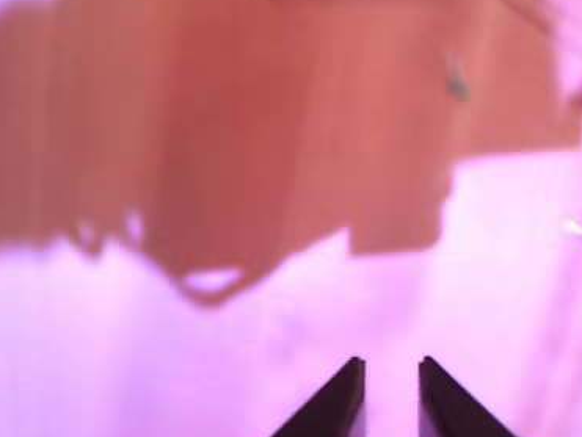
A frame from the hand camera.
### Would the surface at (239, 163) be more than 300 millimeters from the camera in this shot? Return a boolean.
False

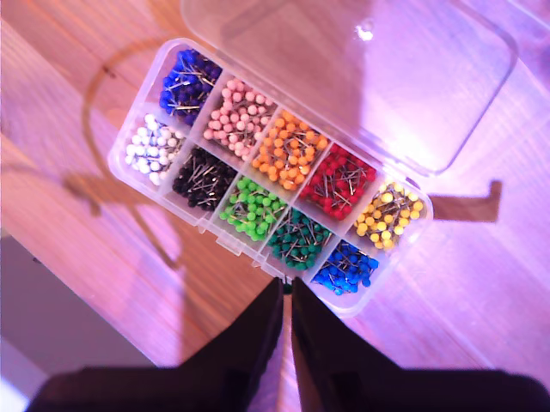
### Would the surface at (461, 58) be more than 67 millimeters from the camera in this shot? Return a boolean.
True

